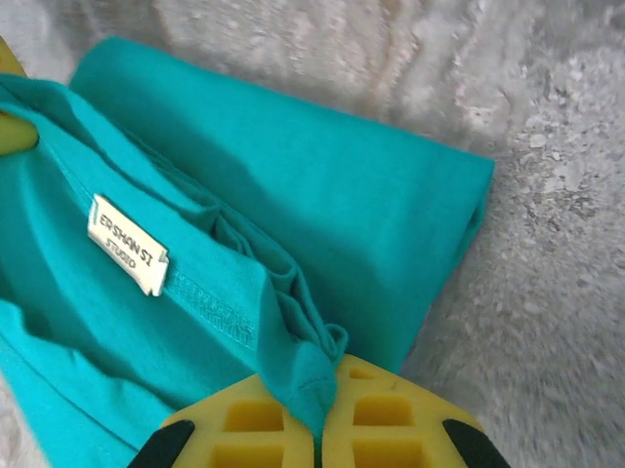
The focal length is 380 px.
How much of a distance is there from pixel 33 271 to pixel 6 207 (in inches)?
1.31

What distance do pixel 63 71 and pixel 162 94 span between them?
0.110m

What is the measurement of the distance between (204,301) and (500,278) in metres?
0.083

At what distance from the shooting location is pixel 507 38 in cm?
10.9

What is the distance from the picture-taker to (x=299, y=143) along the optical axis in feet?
0.409

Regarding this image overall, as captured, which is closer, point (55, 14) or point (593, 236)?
point (593, 236)

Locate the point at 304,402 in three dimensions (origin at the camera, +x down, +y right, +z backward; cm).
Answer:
(3.1, -0.2, -6.9)

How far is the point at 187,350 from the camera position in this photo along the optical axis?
0.339ft

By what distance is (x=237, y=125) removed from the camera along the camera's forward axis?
0.136m

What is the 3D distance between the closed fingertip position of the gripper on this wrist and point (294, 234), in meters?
0.043

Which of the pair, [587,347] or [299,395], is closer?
[299,395]

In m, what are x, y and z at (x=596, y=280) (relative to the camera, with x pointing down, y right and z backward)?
(0.012, 0.072, -0.096)

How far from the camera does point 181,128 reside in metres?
0.144

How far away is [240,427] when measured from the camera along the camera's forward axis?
7.2 cm

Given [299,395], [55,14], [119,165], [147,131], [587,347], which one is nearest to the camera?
[299,395]

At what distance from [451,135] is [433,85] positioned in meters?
0.017

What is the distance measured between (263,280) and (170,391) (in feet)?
0.135

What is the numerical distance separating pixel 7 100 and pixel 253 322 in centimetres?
14.0

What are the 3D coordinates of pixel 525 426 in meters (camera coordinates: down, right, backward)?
(0.052, 0.057, -0.102)

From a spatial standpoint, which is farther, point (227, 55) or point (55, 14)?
point (55, 14)

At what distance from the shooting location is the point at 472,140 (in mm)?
112

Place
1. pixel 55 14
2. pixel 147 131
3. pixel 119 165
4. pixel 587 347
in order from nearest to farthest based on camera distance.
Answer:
pixel 587 347 → pixel 119 165 → pixel 147 131 → pixel 55 14

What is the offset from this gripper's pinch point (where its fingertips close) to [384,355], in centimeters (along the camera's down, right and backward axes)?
(-0.3, 1.8, -0.8)

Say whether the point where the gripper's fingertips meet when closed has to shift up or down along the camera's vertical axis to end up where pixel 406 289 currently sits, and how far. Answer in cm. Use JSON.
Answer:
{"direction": "up", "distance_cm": 2.1}

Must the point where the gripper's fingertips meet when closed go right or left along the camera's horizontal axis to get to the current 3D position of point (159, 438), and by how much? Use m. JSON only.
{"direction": "left", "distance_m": 0.025}

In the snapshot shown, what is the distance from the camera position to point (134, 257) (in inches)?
4.66

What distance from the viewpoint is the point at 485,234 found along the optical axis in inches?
4.30
